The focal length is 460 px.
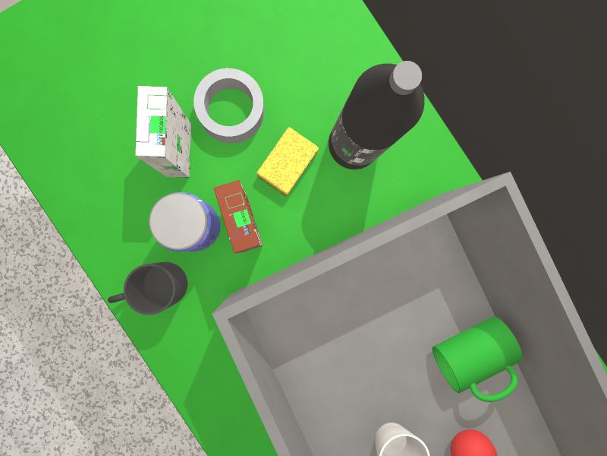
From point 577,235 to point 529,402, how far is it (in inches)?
14.44

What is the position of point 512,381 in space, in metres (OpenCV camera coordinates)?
(0.314, 0.230, 0.695)

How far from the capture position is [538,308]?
2.062 feet

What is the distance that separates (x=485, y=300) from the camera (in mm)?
783

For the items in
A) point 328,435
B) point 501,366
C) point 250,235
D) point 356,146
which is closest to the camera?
point 250,235

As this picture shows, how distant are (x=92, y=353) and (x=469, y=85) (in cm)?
134.8

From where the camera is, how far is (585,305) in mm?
1075

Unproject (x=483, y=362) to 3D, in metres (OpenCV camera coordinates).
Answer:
(0.272, 0.203, 0.698)

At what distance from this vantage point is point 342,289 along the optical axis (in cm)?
76.8

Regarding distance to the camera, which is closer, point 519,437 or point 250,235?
point 250,235

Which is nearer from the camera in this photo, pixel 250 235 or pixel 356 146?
pixel 250 235

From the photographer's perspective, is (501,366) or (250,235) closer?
(250,235)

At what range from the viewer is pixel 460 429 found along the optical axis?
77.0 cm

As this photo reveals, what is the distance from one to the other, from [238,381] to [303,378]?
0.105 meters

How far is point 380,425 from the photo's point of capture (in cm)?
76.2

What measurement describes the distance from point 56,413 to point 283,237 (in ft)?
3.882

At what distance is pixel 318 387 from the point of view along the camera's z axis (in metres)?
0.758

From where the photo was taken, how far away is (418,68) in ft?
1.553

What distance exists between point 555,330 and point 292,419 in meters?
0.393

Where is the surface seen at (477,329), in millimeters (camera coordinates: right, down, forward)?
(274, 160, 729)

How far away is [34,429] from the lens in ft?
4.822

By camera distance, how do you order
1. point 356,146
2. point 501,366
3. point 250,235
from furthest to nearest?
1. point 501,366
2. point 356,146
3. point 250,235

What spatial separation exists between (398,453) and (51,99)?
80.9cm
